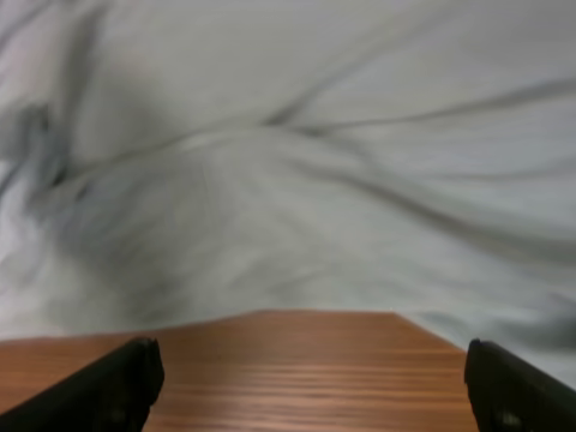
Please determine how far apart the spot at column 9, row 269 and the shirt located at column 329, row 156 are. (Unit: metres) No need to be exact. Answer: ~0.30 m
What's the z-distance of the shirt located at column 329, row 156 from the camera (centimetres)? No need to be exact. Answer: ~23 cm
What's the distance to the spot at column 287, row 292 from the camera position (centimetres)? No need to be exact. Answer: ~25 cm
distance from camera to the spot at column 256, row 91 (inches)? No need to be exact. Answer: ~10 in
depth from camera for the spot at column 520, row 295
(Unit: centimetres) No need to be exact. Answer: ~20 cm
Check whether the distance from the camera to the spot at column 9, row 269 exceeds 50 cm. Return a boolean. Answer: false
